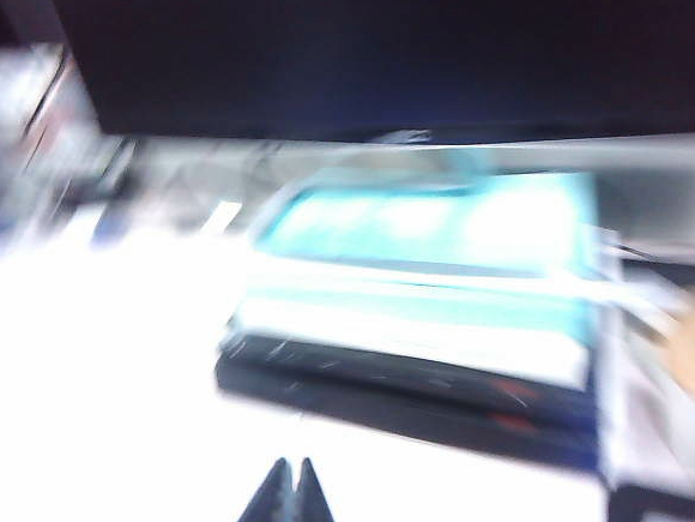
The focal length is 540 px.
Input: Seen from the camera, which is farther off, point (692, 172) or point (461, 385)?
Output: point (692, 172)
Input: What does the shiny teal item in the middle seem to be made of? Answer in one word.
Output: Plastic
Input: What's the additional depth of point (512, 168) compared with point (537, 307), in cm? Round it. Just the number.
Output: 19
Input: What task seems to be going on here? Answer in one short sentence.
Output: The photo is too blurred to be sure, but a gripper seems to be moving near a pile of items on a white table.
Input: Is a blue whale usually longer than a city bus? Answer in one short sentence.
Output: Yes, an adult blue whale is usually about twice as long as a typical city bus.
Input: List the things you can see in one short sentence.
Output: There is a white surface, a shiny teal item on top of darker things, a large dark panel above, some blurry clutter at the left, and dark gripper tips at the bottom.
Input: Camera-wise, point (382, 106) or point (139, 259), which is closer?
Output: point (382, 106)
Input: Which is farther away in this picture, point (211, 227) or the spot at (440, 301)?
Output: point (211, 227)
